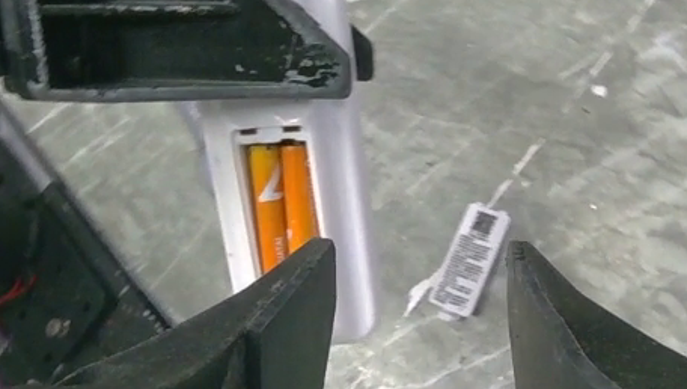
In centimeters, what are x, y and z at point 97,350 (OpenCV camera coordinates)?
(-15.2, 9.7, 44.0)

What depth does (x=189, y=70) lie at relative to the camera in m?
0.19

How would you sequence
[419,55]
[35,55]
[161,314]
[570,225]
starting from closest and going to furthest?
[35,55] < [570,225] < [419,55] < [161,314]

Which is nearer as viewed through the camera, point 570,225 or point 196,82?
point 196,82

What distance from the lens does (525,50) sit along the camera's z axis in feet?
1.13

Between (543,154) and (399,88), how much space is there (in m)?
0.10

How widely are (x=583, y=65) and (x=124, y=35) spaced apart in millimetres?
232

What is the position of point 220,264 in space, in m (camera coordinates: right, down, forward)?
(-0.072, 0.042, 0.412)

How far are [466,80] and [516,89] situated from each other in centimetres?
3.0

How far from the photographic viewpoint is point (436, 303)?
33.1cm

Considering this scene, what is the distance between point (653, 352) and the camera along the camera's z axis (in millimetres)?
78

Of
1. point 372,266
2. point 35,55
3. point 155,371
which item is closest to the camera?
point 155,371

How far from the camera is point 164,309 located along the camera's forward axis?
42.6 centimetres

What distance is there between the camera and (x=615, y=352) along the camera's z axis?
0.256ft

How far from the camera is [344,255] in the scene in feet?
0.69

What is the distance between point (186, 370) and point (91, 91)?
0.13 metres

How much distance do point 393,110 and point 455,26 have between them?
6.1cm

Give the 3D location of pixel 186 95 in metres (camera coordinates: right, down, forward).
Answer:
(-0.042, -0.027, 0.188)

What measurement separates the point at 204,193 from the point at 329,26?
0.26 meters

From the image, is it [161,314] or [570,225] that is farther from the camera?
[161,314]

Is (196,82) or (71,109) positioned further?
(71,109)

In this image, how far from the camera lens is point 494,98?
347 mm

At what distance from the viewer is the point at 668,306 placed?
11.06 inches
